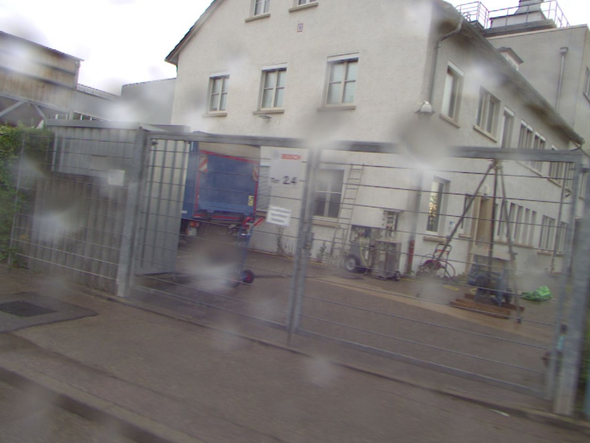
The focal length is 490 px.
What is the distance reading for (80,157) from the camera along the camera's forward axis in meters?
7.46

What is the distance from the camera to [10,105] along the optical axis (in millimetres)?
12937

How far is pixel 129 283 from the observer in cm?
648

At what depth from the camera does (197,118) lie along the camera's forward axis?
18863 millimetres

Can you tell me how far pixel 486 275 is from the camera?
409 inches

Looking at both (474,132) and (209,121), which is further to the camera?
(209,121)

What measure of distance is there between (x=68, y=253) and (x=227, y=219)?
21.5 ft

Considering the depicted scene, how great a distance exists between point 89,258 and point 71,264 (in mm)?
419

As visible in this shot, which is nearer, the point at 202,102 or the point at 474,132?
the point at 474,132

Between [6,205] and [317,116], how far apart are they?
941 centimetres

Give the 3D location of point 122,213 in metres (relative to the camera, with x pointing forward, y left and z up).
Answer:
(6.74, 2.39, 0.10)

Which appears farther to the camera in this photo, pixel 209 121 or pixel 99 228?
pixel 209 121

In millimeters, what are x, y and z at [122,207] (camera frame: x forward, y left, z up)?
(6724, 2372, 192)

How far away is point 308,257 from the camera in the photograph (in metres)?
5.23

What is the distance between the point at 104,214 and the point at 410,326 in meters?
4.62

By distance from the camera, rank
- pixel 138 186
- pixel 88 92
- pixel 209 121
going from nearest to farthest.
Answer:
pixel 138 186 < pixel 209 121 < pixel 88 92

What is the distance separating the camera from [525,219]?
20949 mm

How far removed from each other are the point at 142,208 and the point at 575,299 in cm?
501

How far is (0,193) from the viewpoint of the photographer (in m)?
7.67

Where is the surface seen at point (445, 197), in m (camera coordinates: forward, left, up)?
(14.83, -4.52, 0.69)

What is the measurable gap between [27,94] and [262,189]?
23.9 feet

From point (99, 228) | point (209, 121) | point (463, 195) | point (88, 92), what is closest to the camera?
point (99, 228)

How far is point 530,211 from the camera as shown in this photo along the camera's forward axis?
2118 centimetres
